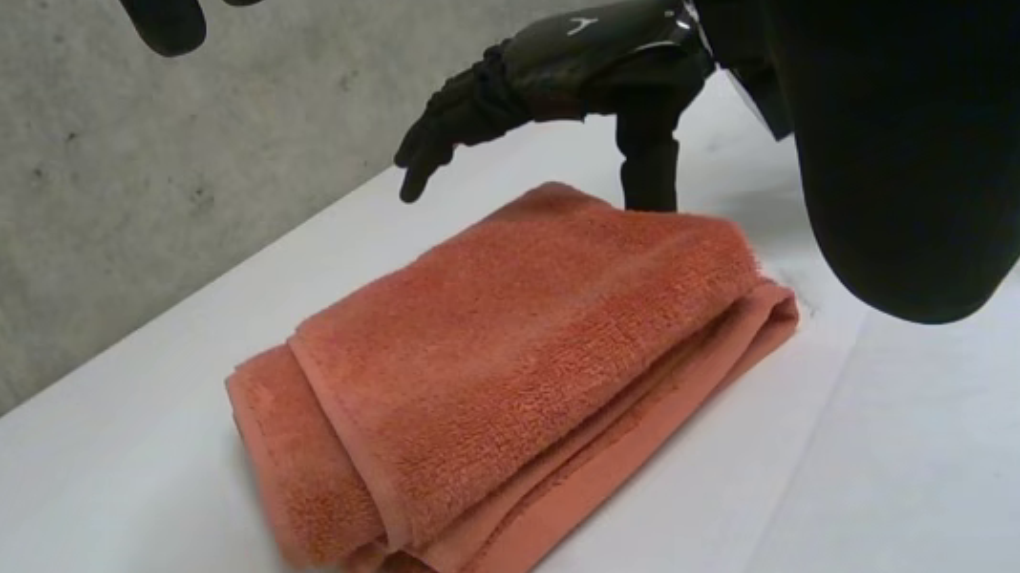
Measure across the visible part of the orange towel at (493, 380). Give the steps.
Actual size ~ 21.5 cm
Edges: (282, 554), (694, 216)
Size in pixels = sqrt((694 - 282)**2 + (554 - 216)**2) = 533 px
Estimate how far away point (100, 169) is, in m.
0.62
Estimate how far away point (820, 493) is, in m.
0.25
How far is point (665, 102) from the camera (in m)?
0.35
